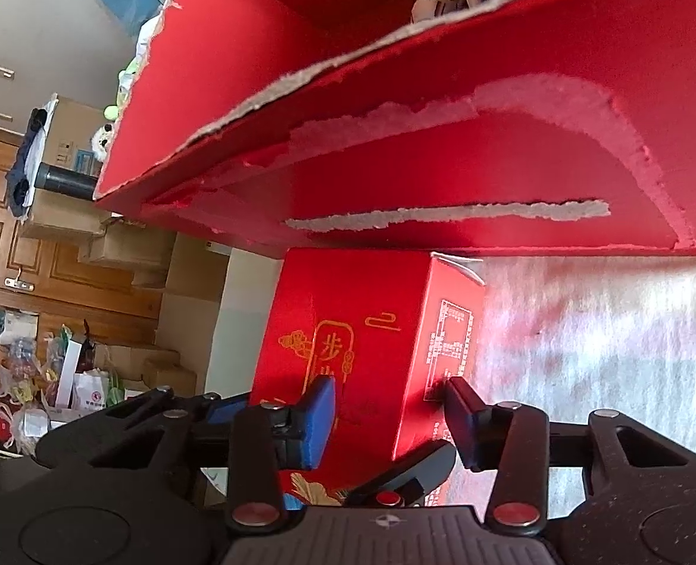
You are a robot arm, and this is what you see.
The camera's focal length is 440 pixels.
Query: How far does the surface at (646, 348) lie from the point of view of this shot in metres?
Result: 0.127 m
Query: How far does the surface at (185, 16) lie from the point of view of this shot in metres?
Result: 0.231 m
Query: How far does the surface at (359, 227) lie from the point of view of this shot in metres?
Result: 0.153 m
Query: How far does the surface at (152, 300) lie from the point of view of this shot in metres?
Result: 2.463 m
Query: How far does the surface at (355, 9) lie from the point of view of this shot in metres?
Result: 0.278 m
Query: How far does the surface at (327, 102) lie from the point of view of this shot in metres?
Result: 0.076 m
